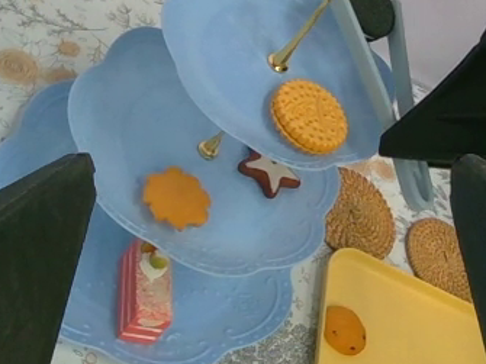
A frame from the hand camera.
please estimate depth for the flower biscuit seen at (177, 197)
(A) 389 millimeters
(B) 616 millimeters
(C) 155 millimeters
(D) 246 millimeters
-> A
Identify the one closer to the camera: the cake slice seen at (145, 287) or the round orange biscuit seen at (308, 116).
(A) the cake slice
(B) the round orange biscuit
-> B
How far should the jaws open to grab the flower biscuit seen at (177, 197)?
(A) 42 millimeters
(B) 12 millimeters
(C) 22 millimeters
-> A
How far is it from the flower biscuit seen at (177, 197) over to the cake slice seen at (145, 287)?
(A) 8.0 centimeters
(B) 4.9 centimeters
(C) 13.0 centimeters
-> A
